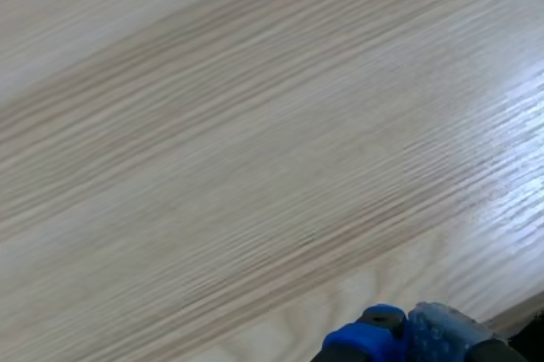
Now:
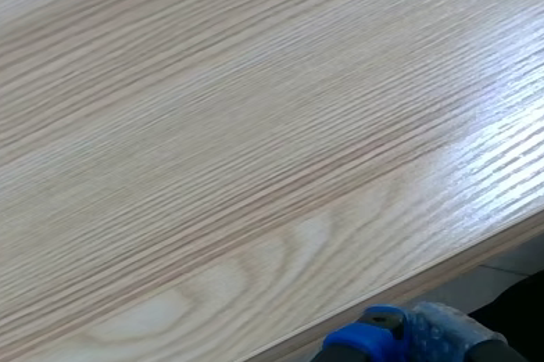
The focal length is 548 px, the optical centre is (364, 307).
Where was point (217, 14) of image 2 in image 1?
[256, 65]
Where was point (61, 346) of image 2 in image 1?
out of view
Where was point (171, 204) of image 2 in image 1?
[216, 258]
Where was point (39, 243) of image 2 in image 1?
[87, 296]
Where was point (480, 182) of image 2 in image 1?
[524, 238]
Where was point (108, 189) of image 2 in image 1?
[154, 242]
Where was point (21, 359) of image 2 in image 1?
out of view
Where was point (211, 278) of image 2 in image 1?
[257, 334]
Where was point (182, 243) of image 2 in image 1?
[227, 298]
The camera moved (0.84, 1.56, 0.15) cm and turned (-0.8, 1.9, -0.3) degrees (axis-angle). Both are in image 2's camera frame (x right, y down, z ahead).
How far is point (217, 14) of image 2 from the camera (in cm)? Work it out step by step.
Same point in image 1: (256, 65)
Lens distortion: small
With the camera's turn undone = (256, 65) rotated by (0.8, -1.9, 0.3) degrees = (238, 53)
Shift in y = 53 - 14 = 39 px
Pixels from centre = 53 - 307 = -254 px
Depth = (focal length * move down - pixels from centre * move ahead) / shift = (548 * 1.56 - (-254) * 0.15) / 39 = (854.88 - (-38.1)) / 39 = 892.98 / 39 = 22.9 cm
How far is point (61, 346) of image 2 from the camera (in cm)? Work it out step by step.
Same point in image 1: out of view, so can't triangulate
Estimated depth ≈ 17.7 cm
